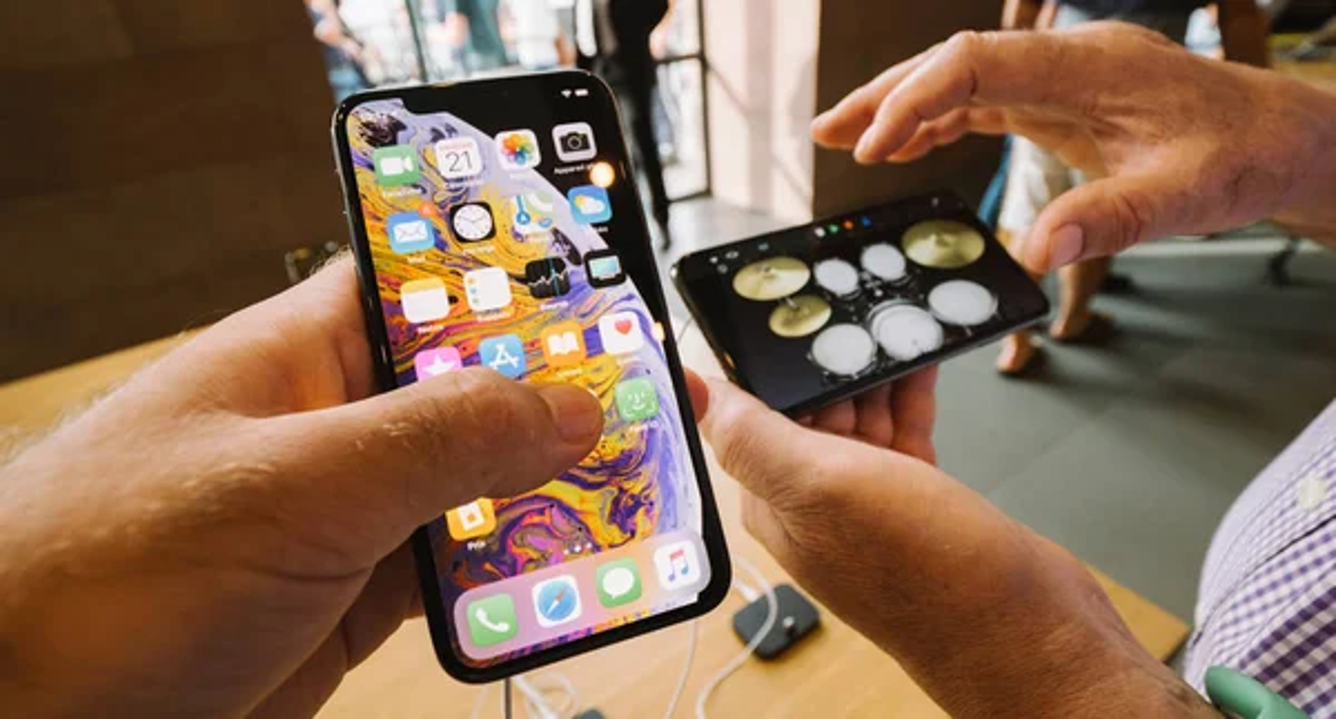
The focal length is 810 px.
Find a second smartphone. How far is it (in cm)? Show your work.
Pixel: (535, 308)
Edge pixels: (464, 85), (606, 642)
Size in pixels = √((606 − 464)² + (642 − 85)²) = 575 px
Actual size ≈ 15.0 cm
Distance = focal length × actual size / size in pixels = 810 × 15.0 / 575 = 21.1 cm
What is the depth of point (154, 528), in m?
0.135
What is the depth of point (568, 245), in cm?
22.1
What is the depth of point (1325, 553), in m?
0.201
